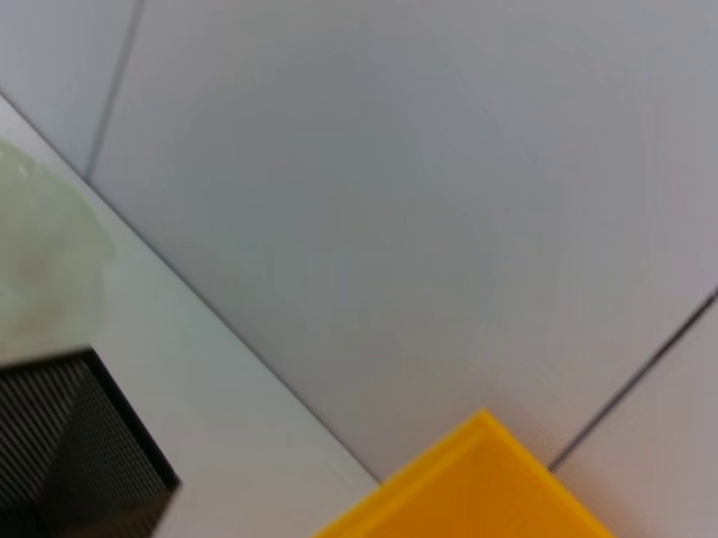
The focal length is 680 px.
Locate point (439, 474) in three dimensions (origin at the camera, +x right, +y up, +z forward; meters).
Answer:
(0.033, -0.092, 0.309)

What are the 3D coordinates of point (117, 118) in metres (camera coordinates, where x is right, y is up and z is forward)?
(-0.192, 0.118, 0.528)

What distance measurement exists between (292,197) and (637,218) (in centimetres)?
21.5

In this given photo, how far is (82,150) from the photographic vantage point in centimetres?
55.9

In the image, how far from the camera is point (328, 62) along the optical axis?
40.9 centimetres

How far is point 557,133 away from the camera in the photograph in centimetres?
34.4

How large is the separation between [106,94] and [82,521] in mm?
348

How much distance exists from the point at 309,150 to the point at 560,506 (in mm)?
251

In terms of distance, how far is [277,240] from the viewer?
1.517 ft

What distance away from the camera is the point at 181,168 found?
1.640ft

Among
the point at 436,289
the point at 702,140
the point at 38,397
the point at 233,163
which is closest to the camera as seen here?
the point at 38,397

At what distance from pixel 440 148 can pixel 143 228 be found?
10.60 inches

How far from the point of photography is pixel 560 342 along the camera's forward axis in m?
0.368

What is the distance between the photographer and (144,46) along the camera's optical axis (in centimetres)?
49.4

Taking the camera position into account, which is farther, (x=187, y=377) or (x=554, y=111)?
(x=187, y=377)

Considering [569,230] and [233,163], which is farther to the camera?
[233,163]

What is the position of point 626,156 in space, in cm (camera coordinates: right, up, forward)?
(12.5, 5.5, 32.9)

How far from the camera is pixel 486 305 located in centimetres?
38.7

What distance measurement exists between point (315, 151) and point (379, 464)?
209 mm

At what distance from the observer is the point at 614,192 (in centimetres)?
33.6

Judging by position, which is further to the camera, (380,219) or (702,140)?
(380,219)

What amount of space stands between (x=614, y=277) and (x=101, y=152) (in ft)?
1.328

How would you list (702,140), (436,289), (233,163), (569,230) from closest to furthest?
(702,140), (569,230), (436,289), (233,163)
